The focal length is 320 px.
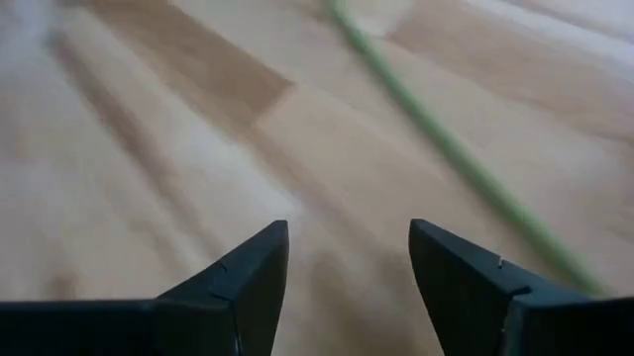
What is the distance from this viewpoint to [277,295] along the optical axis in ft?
0.29

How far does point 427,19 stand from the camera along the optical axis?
0.16m

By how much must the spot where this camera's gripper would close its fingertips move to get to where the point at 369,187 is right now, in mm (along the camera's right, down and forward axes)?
(9, -15, 25)

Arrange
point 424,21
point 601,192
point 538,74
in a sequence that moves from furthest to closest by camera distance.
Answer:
point 424,21, point 538,74, point 601,192

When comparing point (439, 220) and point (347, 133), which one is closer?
point (439, 220)

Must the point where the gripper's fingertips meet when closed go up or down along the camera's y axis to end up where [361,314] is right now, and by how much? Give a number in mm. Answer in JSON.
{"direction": "down", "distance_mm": 31}

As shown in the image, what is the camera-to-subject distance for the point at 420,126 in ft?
0.46

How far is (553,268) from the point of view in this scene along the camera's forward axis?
0.10 m

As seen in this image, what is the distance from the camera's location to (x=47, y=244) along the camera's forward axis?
0.17 m

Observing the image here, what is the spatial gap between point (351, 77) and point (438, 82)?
42mm

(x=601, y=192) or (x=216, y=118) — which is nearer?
(x=601, y=192)

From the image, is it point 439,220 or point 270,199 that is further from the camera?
point 270,199

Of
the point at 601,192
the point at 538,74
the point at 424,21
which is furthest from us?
the point at 424,21

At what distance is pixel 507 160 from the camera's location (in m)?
0.12

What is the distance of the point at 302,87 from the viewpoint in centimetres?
16.6

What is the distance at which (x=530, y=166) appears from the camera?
4.71 inches

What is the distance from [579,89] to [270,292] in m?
0.14

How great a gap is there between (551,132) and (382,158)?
0.212 feet

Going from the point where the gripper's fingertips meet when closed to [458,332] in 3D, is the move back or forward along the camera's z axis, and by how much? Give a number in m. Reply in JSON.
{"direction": "back", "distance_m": 0.033}

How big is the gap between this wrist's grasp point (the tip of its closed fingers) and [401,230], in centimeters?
2.5

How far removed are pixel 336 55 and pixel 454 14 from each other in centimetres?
6.1

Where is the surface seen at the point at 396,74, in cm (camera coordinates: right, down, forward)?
(3.5, -4.9, 15.3)

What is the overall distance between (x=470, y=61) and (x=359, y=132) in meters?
0.06

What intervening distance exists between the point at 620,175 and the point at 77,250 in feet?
0.79

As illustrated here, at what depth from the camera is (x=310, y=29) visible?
0.596 feet

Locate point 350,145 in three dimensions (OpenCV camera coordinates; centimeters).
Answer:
(1.2, -1.5, 14.5)

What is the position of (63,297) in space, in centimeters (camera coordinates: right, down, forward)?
(-12.7, 5.9, 15.6)
